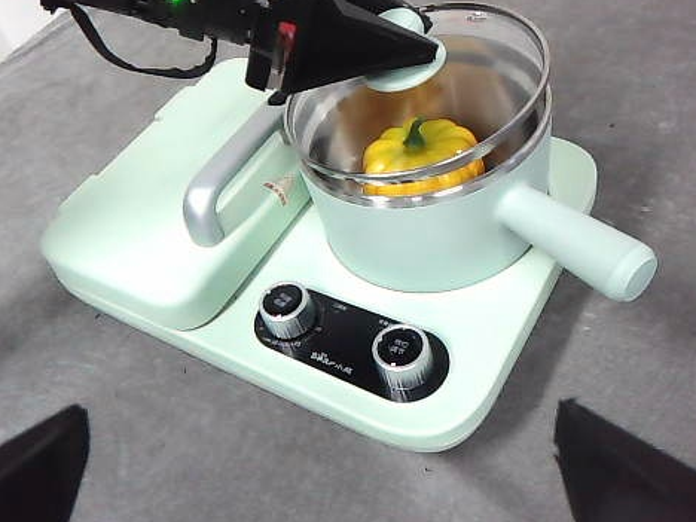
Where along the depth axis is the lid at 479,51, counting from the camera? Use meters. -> 0.428
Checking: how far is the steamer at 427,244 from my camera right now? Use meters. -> 0.391
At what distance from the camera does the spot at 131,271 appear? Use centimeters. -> 45.1
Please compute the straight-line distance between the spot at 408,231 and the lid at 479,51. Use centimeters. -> 13.3
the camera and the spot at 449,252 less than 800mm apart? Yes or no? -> yes
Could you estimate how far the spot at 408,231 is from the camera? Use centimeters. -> 38.4
